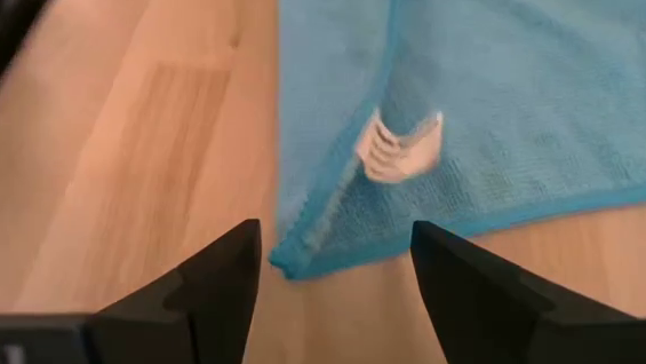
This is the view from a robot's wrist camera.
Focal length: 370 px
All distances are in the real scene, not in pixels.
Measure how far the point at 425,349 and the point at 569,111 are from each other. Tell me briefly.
Just about 107mm.
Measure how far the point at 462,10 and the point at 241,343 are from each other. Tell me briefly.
Just about 160mm.
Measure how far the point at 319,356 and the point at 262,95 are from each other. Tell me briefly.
Just about 95mm.
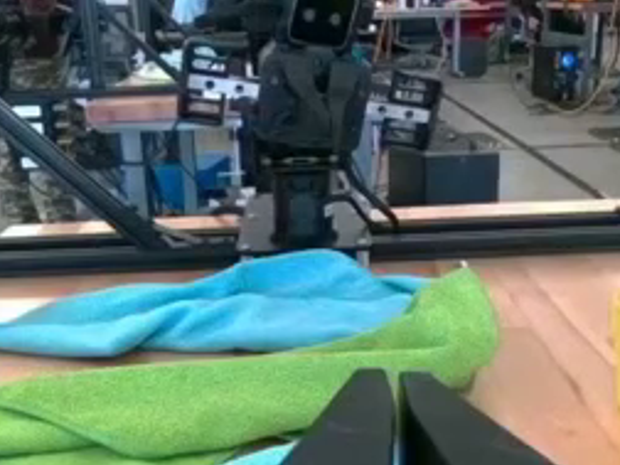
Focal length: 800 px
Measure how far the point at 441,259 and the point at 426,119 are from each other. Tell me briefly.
Just about 189mm.
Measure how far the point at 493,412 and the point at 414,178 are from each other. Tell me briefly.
Just about 1827mm.
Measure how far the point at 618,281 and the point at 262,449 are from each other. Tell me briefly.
Just about 381mm.
